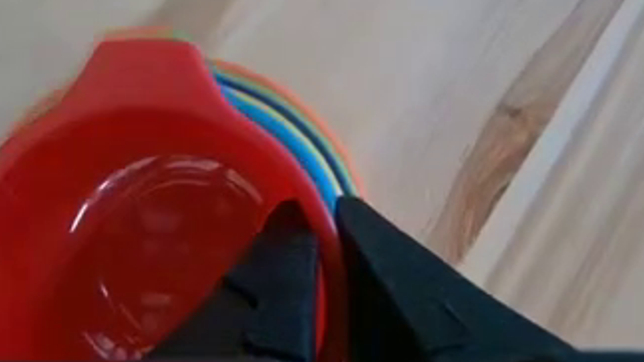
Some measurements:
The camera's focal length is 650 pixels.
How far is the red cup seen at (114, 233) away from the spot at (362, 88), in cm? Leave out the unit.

10

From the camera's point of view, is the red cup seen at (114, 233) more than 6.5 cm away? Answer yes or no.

Yes

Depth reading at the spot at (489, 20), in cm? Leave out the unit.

21

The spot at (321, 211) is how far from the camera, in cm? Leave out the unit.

10

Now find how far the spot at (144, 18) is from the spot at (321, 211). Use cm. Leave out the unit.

12

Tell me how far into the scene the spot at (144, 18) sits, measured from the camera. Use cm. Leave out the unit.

19

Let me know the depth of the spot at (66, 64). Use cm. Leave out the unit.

18

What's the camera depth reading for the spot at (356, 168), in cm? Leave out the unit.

19

